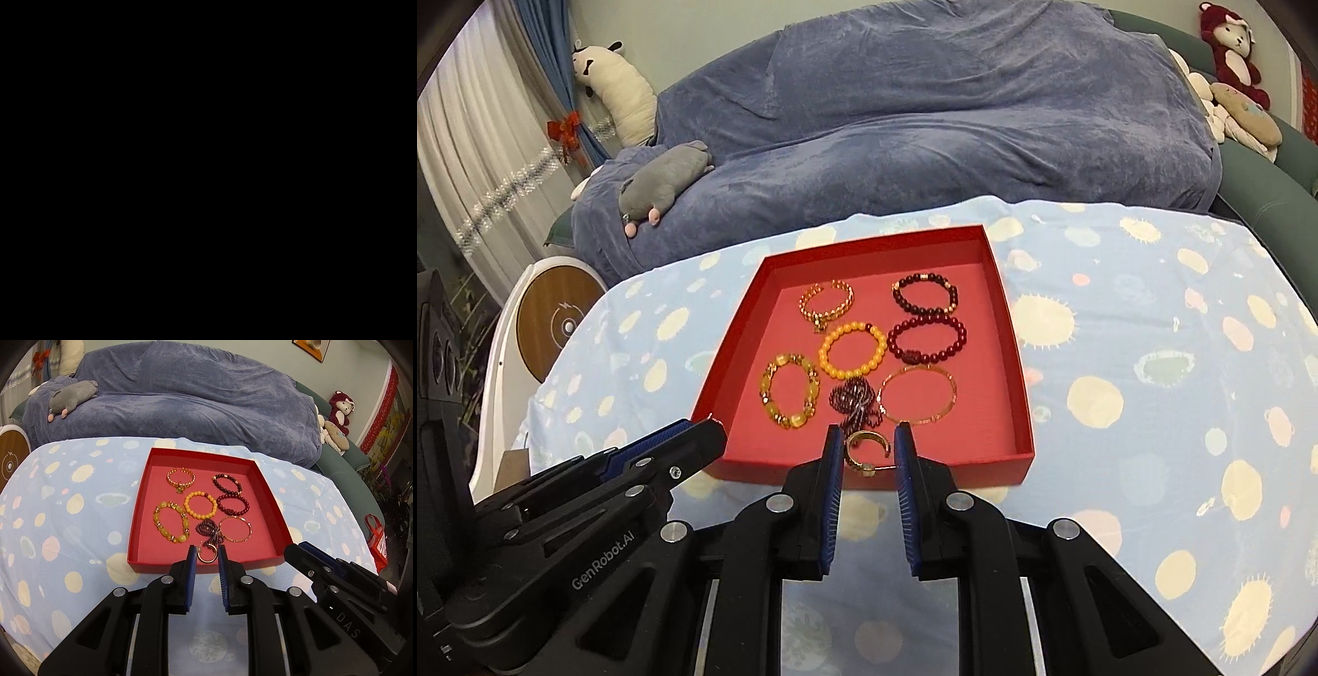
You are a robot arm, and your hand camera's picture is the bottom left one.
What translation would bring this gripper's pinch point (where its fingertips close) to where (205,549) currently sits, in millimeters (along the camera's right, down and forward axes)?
(-1, 29, 111)

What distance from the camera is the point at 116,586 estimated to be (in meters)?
0.170

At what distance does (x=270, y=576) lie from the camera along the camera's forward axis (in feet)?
0.765

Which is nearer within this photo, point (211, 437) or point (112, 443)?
point (112, 443)

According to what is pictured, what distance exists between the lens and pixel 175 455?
32.2cm

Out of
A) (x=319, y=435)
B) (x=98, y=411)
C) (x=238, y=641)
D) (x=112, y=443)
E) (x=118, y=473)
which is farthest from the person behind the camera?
(x=319, y=435)

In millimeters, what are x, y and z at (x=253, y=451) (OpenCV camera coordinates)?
(287, -347, 907)

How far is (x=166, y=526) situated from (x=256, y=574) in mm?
164

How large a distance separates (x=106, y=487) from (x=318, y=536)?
1.603 ft

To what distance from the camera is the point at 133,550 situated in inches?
7.28

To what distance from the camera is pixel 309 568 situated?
9.9cm

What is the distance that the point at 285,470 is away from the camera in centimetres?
46.5

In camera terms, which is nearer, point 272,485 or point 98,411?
point 272,485

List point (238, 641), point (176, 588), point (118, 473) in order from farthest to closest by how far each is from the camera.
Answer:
point (118, 473)
point (238, 641)
point (176, 588)

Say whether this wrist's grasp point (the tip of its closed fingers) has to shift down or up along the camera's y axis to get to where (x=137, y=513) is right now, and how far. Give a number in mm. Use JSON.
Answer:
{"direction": "up", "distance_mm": 27}

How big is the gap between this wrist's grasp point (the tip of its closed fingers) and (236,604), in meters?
0.068

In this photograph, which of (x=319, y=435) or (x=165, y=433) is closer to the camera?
(x=165, y=433)

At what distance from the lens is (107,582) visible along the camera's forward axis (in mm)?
171

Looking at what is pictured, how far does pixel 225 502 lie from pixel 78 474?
34.0 cm

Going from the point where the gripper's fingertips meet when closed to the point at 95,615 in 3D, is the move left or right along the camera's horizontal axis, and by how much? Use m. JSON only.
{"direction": "left", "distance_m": 0.050}

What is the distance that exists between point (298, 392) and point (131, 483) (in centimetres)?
160.7

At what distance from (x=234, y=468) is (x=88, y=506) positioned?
0.329 m

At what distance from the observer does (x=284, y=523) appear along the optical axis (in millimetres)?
248

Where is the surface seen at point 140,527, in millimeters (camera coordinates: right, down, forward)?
(-104, 31, 233)

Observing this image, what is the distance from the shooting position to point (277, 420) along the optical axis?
0.987 m

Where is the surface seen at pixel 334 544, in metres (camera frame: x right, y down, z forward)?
(0.333, 0.097, 0.311)

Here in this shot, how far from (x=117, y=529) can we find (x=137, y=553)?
5.6 centimetres
